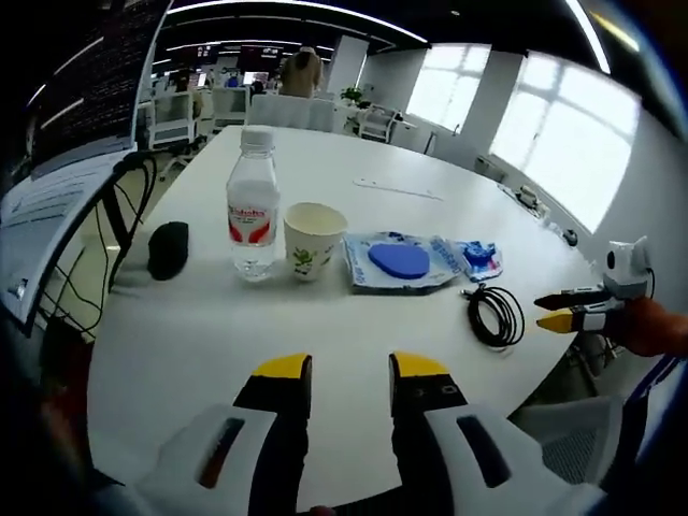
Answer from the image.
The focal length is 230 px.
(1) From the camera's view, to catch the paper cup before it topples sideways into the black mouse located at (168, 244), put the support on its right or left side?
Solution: Left
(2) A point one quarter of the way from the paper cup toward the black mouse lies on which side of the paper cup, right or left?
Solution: Left
